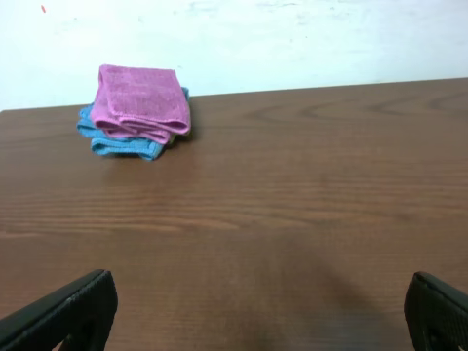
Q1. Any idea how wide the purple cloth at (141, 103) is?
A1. 12 cm

